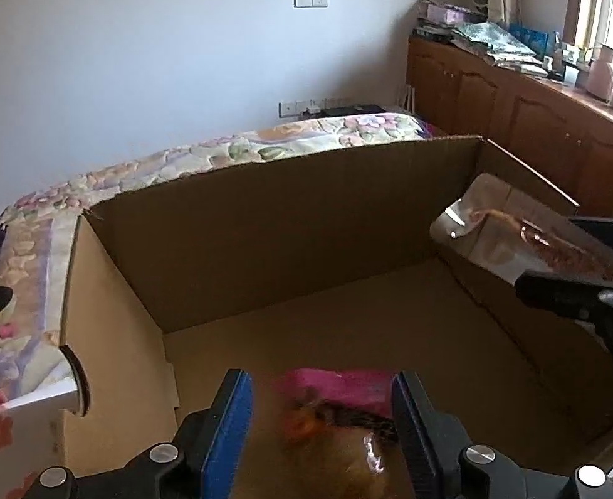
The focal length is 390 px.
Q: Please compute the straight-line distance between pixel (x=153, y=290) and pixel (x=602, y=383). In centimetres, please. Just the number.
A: 30.1
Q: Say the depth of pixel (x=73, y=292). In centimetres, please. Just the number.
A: 15.5
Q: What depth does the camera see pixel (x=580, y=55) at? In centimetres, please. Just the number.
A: 115.3
